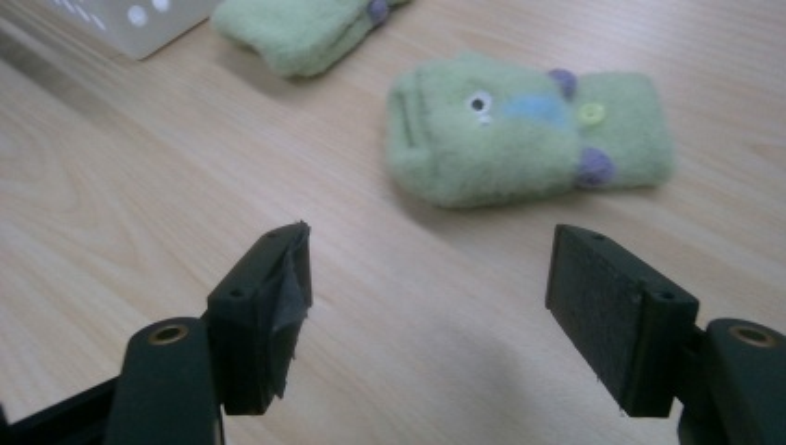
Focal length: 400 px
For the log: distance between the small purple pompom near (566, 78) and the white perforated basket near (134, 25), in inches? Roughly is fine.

8 in

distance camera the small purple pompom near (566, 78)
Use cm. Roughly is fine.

17 cm

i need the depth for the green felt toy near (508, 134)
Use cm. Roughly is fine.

15 cm

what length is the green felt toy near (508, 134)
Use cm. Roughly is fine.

11 cm

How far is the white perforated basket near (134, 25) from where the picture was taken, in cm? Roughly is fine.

21 cm

